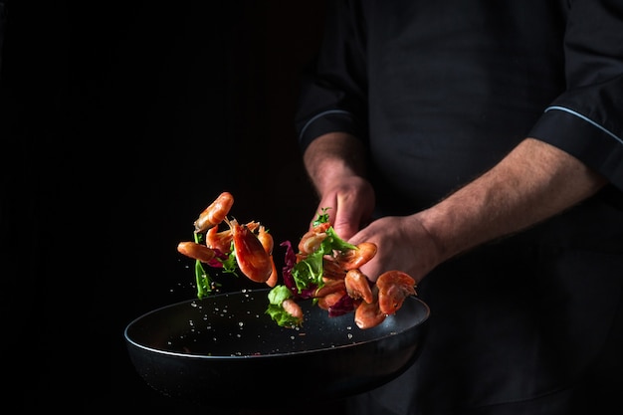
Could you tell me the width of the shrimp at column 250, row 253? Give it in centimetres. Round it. Roughly 3 centimetres
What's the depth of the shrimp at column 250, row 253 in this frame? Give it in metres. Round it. Roughly 1.05 metres
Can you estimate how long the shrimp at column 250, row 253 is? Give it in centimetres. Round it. Roughly 7 centimetres
